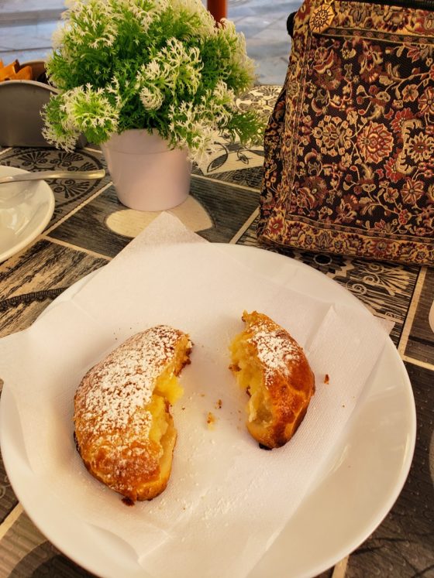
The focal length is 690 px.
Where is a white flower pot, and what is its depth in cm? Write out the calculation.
Pixel: (147, 170)
Edge pixels: (108, 141), (184, 200)
Size in the image = √((184 - 108)² + (200 - 141)²) = 96 px
True size ≈ 8.2 cm
Distance = focal length × true size / size in the image = 690 × 8.2 / 96 = 58.9 cm
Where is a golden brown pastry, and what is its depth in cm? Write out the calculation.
Pixel: (132, 413)
Edge pixels: (115, 490), (151, 328)
Size in the image = √((151 - 115)² + (490 - 328)²) = 166 px
True size ≈ 9.8 cm
Distance = focal length × true size / size in the image = 690 × 9.8 / 166 = 40.7 cm
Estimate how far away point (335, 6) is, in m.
0.470
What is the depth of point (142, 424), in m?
0.402
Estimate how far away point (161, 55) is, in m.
0.500
